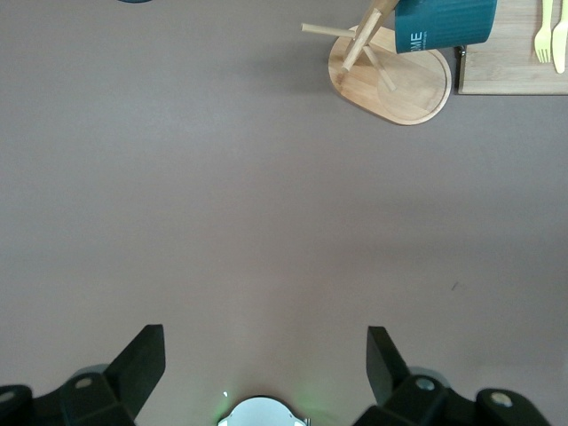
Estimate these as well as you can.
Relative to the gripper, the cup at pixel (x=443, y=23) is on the right.
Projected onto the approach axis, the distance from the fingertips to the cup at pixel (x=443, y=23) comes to 218 millimetres.
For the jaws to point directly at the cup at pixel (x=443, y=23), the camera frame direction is up.
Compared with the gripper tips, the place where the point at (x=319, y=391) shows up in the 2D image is lower.
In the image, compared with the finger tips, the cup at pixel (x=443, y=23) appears higher.
